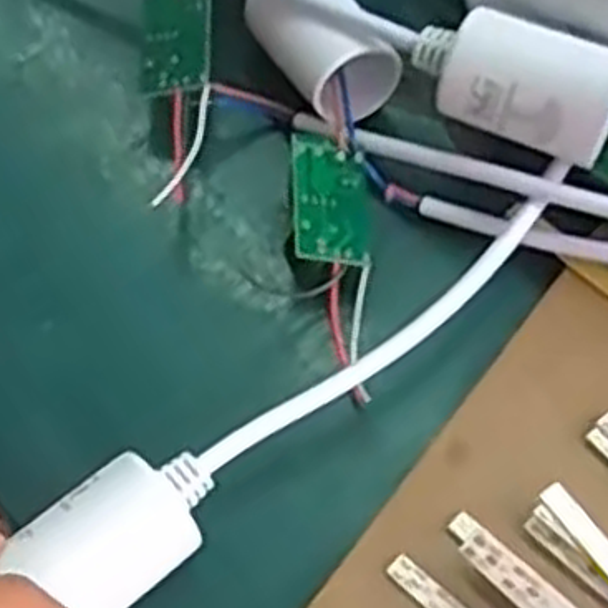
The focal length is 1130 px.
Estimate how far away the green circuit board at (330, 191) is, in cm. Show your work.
Edge pixels: (330, 138), (329, 266)
Real size ≈ 3.4 cm
Size in pixels = √((330 - 329)² + (266 - 138)²) = 128 px
Distance from the camera = focal length × real size / size in pixels = 1130 × 3.4 / 128 = 30.0 cm
